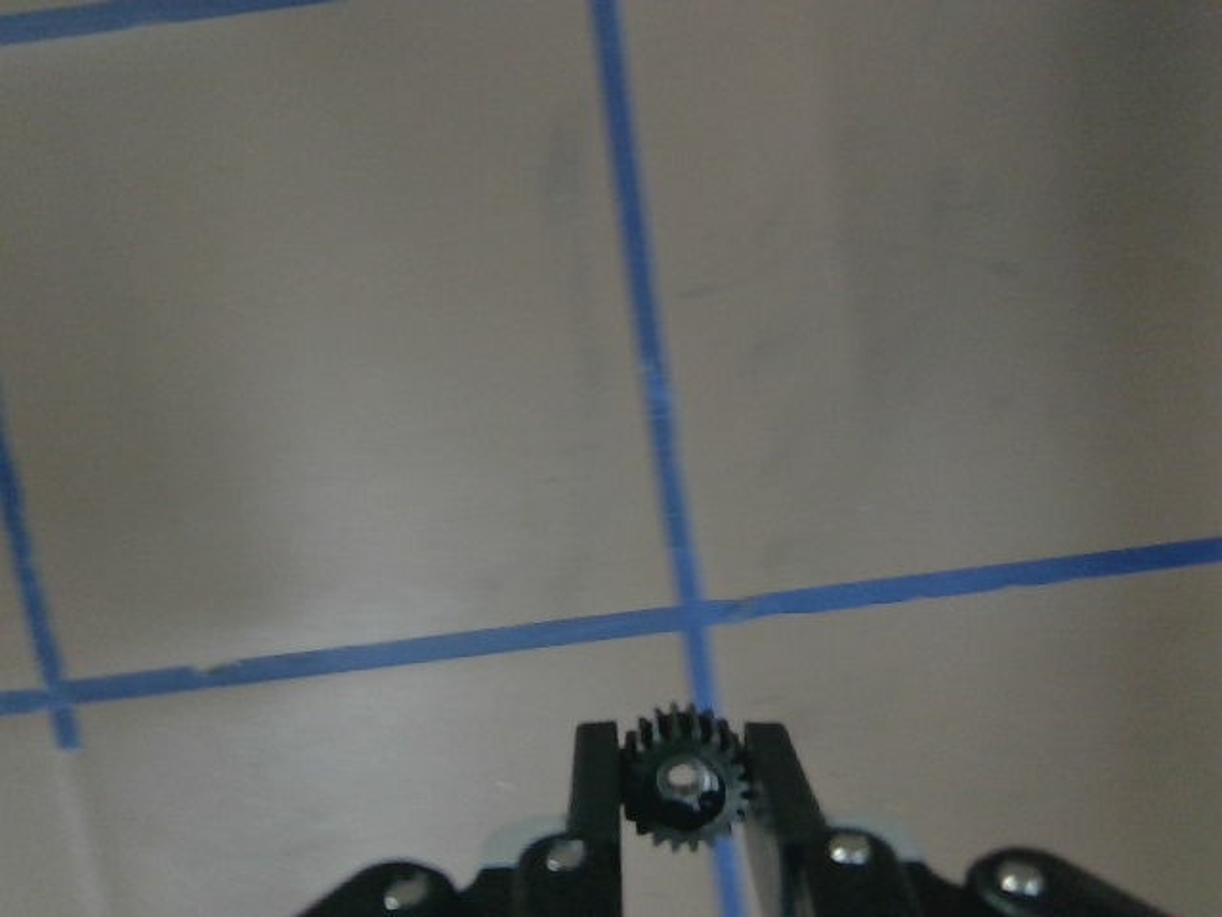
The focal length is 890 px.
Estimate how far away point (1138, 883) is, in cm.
35.7
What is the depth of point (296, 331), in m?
0.32
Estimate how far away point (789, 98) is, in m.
0.31
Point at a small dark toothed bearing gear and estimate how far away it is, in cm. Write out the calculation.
Location: (684, 763)
Endpoints: (686, 709), (686, 843)
Span in pixels = 843 − 709 = 134 px
Physical span ≈ 2.0 cm
Depth = focal length × physical span / span in pixels = 890 × 2.0 / 134 = 13.3 cm
